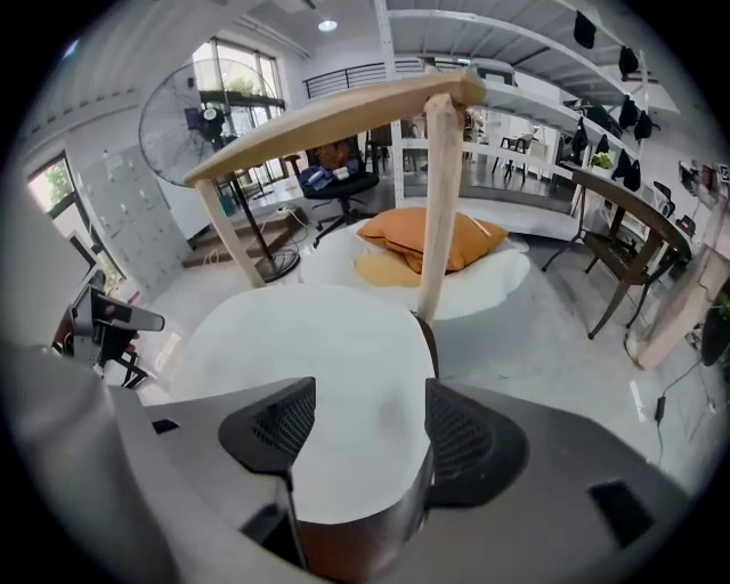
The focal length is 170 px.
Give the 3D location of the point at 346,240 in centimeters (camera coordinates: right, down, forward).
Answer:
(-10.7, -24.7, 80.0)

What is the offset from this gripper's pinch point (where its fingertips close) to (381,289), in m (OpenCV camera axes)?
(0.046, -0.062, 0.420)

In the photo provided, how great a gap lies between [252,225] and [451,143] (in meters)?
1.309

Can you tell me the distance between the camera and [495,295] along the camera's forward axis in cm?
38.6

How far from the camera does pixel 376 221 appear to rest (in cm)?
69.8

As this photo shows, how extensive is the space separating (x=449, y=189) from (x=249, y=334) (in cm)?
32.4

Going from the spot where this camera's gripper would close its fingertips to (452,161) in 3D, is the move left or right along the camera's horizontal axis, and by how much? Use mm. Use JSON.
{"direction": "right", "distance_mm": 76}

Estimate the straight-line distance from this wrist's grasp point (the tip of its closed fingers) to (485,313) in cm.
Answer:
41.4

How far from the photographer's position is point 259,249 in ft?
4.531

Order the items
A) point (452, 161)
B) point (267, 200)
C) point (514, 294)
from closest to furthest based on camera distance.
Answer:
point (452, 161) < point (514, 294) < point (267, 200)

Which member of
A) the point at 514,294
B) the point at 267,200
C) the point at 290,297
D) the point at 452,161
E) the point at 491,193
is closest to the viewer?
the point at 452,161

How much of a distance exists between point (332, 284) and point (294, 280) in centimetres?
66.3

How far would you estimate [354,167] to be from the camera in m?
1.137

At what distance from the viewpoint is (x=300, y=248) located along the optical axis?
1.443 metres

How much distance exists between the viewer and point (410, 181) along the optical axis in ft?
5.059

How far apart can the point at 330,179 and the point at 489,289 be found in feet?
3.778

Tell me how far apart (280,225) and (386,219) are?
1.377m

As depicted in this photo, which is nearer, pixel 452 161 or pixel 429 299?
pixel 452 161

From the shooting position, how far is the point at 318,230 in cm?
163.9

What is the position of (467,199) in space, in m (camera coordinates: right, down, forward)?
(0.932, -0.884, 1.398)

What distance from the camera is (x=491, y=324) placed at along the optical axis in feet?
1.316

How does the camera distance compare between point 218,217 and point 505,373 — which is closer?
point 218,217

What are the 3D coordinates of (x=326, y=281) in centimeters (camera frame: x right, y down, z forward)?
(-14.6, -3.8, 59.4)

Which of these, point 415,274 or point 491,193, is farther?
point 491,193

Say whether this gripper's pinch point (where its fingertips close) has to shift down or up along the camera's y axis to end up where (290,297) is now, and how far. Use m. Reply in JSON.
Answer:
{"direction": "up", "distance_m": 0.045}

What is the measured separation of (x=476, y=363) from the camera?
419 millimetres

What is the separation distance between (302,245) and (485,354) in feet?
4.958
